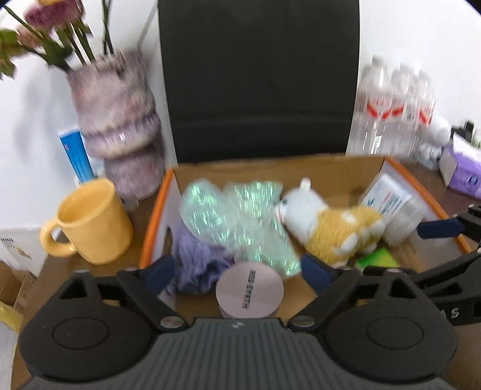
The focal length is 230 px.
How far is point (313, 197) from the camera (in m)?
0.257
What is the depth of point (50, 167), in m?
0.410
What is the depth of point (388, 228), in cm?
23.1
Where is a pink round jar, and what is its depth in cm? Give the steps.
Pixel: (250, 293)
Edges: (215, 289), (284, 289)
Apparent size = 284 − 215 = 69 px
Actual size ≈ 5.5 cm
Depth = focal length × actual size ÷ apparent size = 230 × 5.5 ÷ 69 = 18.3 cm
